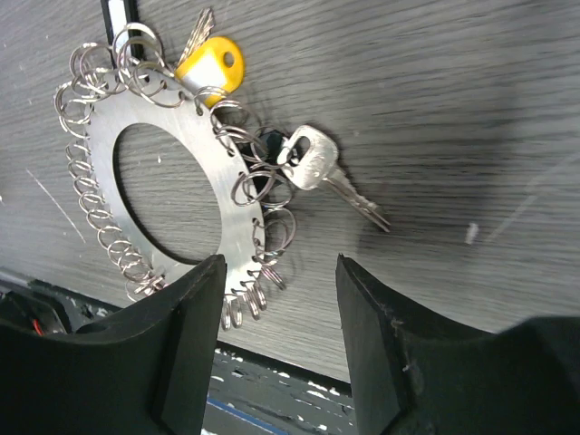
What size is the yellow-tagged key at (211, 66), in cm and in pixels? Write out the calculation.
Real size ~ 2.3 cm
Edges: (196, 49), (233, 90)
Size in pixels = sqrt((233 - 196)**2 + (90 - 49)**2) = 55 px
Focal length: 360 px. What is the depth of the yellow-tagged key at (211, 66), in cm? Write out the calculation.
Depth = focal length * real size / size in pixels = 360 * 2.3 / 55 = 15.1 cm
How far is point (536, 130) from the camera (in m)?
0.102
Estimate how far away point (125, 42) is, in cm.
16.5
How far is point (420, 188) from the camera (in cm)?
12.6
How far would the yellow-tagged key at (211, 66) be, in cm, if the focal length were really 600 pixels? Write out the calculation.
Depth = focal length * real size / size in pixels = 600 * 2.3 / 55 = 25.1 cm
